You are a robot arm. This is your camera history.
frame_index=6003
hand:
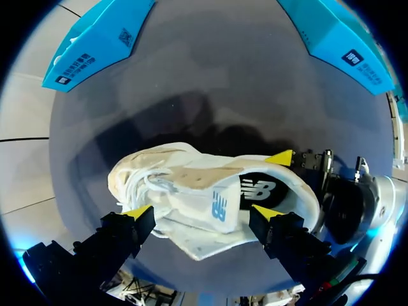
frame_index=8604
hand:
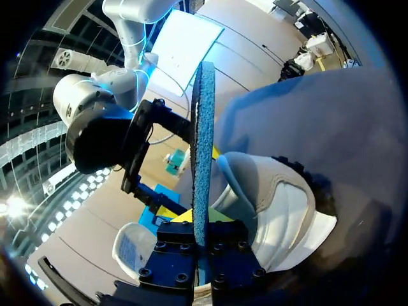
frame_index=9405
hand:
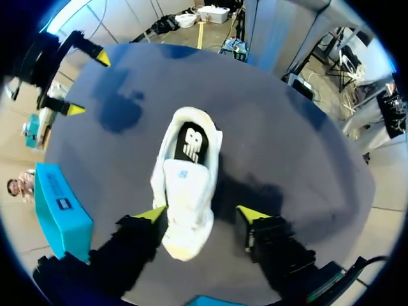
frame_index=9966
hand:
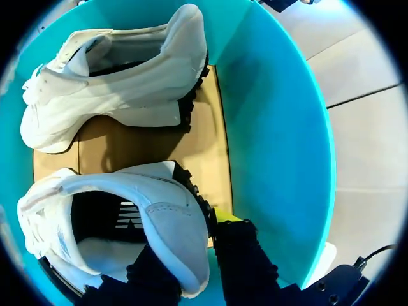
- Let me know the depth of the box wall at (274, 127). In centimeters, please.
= 9.7
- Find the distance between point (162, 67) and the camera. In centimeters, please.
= 7.3
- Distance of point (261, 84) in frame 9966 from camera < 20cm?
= yep
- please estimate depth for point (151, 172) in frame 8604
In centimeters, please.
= 266.9
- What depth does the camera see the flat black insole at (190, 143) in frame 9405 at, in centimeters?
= 24.0
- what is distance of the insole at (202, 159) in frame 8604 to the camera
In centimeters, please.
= 6.0
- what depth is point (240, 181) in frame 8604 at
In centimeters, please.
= 7.9
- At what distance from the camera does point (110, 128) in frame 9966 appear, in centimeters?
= 14.2
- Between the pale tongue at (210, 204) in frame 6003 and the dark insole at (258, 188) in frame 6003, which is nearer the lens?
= pale tongue
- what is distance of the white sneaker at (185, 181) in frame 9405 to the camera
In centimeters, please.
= 18.2
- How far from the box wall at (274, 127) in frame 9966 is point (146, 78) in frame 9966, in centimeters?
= 10.3
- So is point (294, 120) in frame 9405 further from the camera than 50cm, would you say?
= nope
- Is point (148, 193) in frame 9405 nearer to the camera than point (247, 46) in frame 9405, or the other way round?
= point (148, 193) in frame 9405
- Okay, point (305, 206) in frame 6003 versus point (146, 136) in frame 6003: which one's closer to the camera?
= point (305, 206) in frame 6003
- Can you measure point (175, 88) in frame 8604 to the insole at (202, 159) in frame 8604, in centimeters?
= 176.5
